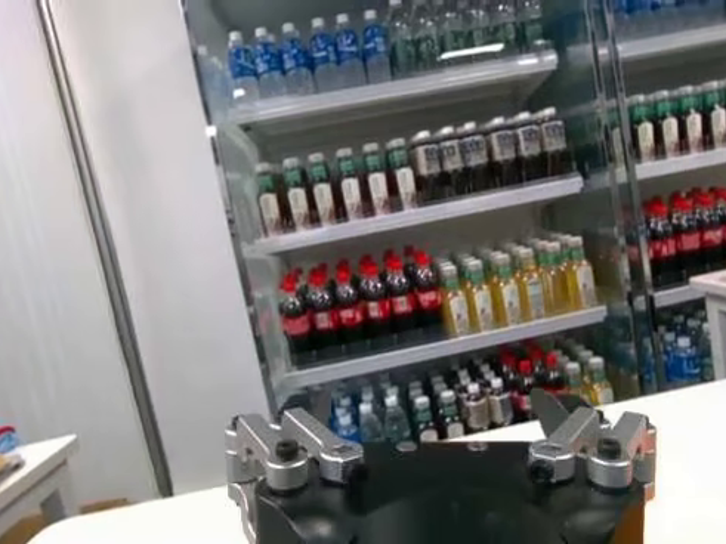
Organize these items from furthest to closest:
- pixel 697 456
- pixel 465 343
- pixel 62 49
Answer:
pixel 62 49 > pixel 465 343 > pixel 697 456

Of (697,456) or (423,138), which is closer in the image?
(697,456)

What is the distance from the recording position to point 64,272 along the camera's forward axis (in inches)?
72.60

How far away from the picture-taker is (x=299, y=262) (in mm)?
1585

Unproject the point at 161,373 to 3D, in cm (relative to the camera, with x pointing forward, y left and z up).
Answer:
(187.1, 74.4, -37.7)

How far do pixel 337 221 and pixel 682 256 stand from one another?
960 mm

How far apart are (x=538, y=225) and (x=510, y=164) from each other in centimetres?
38.0

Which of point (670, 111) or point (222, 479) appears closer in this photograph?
point (670, 111)

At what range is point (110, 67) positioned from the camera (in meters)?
1.79

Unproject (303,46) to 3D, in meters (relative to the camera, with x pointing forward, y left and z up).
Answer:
(1.318, 0.154, 0.598)

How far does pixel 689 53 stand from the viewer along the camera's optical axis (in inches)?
51.87

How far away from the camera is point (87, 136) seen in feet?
5.93

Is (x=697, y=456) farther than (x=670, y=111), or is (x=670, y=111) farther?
(x=670, y=111)

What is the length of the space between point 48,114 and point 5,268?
1.868 ft

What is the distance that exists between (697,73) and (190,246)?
1788 millimetres

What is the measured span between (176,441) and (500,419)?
49.70 inches

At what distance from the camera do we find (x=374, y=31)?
1.30m

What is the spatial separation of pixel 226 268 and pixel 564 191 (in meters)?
1.20

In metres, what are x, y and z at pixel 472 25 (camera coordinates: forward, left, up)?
(1.279, -0.292, 0.652)

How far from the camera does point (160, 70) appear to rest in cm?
179.1

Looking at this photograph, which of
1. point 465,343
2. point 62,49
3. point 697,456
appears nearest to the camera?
point 697,456

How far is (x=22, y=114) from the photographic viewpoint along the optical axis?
180.5 cm

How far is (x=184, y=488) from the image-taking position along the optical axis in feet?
6.28
